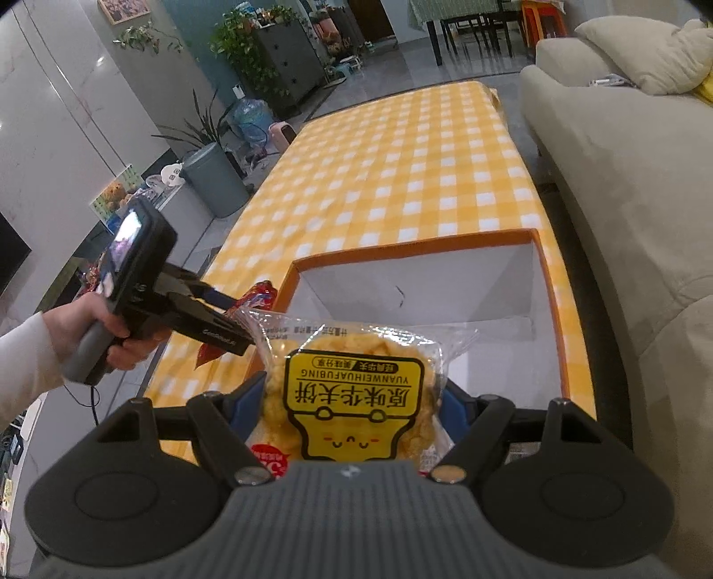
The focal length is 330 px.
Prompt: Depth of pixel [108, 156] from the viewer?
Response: 136.5 centimeters.

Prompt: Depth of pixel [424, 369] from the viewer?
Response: 12.1 centimeters.

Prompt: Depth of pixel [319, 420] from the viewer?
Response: 11.1 centimeters.

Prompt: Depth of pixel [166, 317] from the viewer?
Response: 23.0 centimeters.

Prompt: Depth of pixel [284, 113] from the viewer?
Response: 272.4 centimeters.

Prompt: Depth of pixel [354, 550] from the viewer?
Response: 3.8 centimeters.

